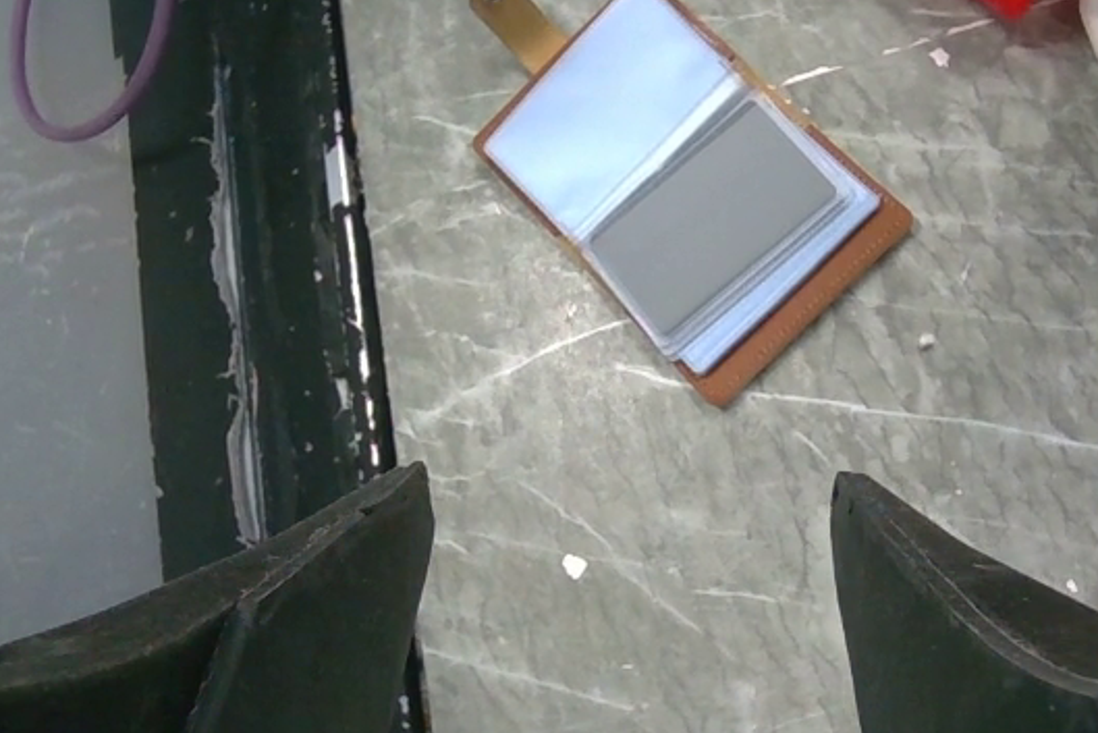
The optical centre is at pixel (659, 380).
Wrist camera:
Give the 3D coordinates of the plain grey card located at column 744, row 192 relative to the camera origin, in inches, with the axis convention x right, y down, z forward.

1.3, -2.9, 13.7

